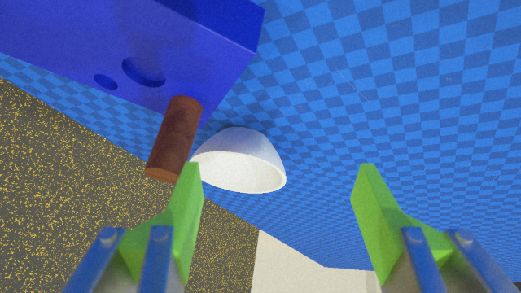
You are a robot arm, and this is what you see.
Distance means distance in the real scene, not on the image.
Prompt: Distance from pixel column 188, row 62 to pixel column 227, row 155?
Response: 19 cm

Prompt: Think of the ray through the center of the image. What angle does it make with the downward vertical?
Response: 61 deg

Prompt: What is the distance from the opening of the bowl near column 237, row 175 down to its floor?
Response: 4 cm

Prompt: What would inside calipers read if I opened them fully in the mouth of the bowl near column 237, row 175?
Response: 10 cm

